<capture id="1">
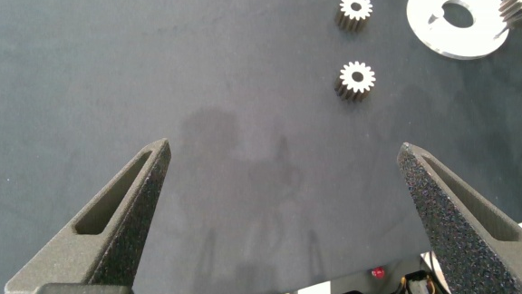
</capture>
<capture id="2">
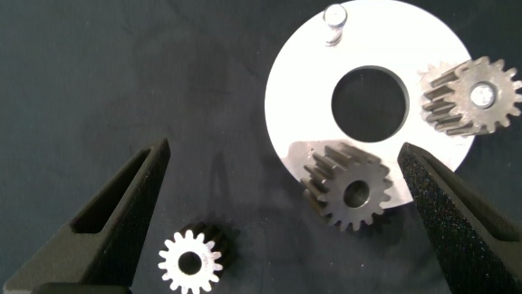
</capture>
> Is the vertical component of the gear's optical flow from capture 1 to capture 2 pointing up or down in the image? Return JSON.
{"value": "down"}
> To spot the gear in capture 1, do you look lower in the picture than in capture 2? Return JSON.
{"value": "no"}
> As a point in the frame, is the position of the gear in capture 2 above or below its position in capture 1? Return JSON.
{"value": "below"}
